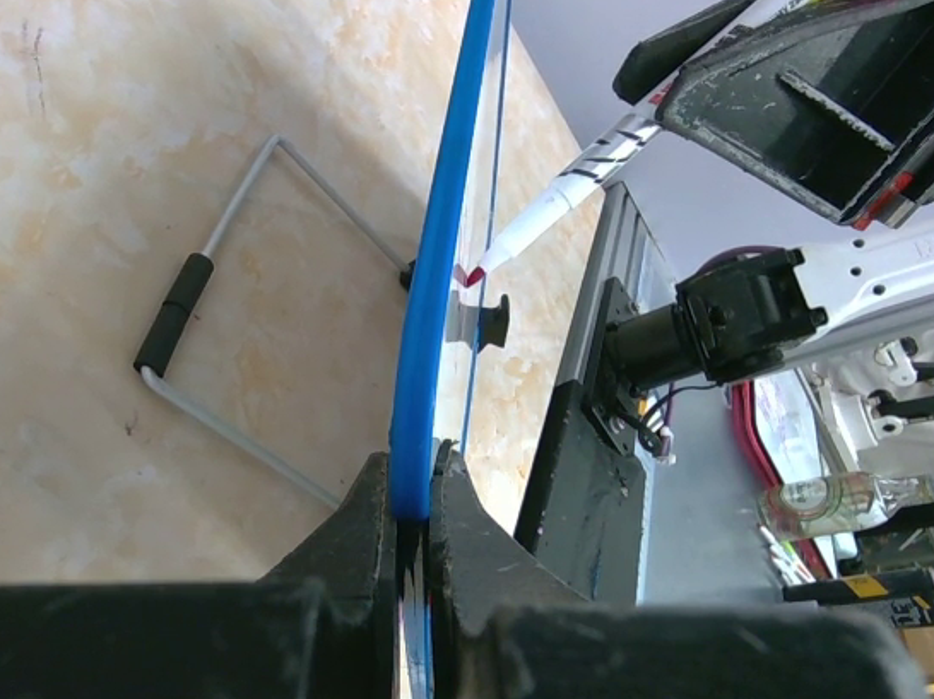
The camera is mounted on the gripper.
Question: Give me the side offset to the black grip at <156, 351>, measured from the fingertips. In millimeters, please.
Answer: left 90

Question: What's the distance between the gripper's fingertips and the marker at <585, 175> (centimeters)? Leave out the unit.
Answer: 9.3

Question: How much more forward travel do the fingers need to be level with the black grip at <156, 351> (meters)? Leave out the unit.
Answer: 0.075

